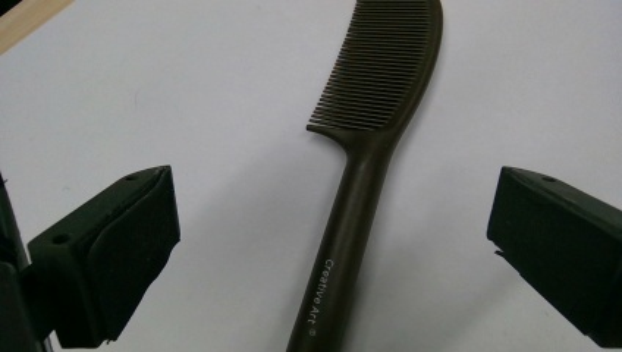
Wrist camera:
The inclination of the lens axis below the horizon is 67 deg.
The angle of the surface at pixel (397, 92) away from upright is 85 deg.
